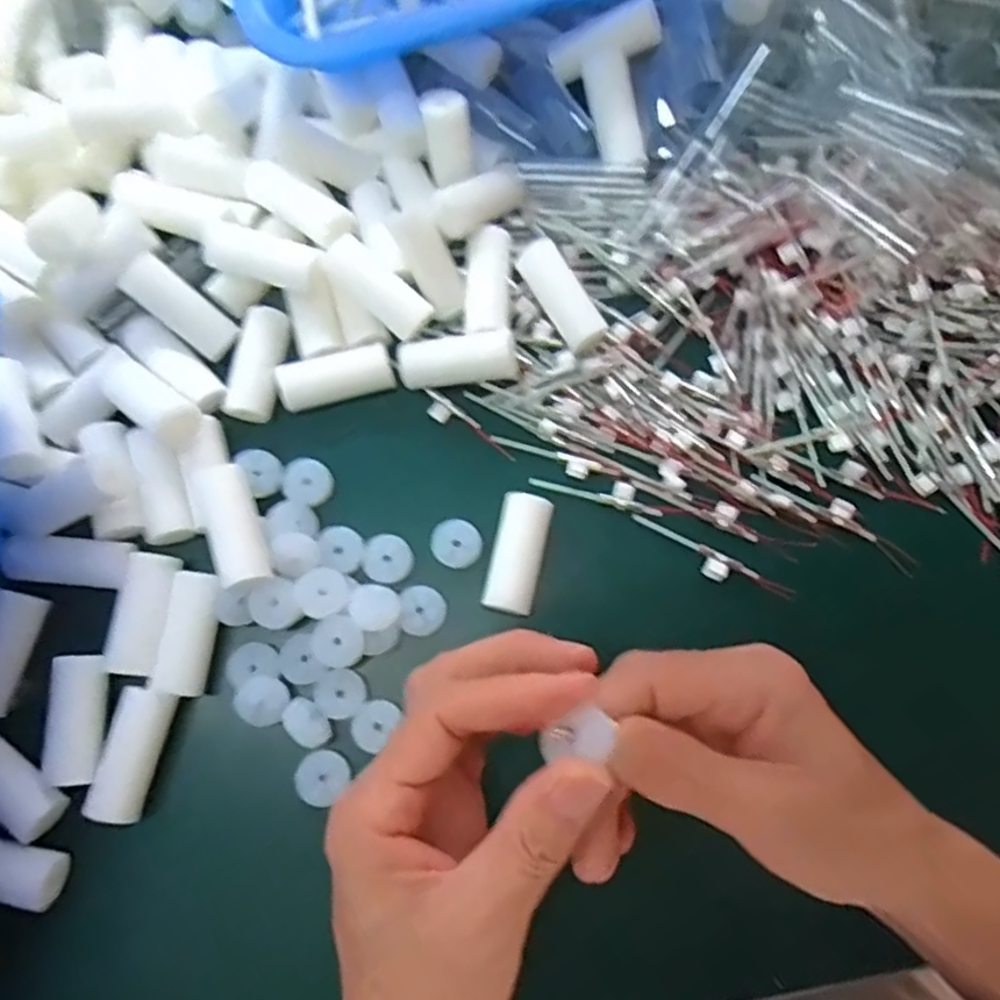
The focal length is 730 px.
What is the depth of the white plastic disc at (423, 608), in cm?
31.3
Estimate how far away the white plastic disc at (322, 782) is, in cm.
30.1
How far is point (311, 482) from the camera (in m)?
0.33
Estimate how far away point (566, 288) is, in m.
0.33
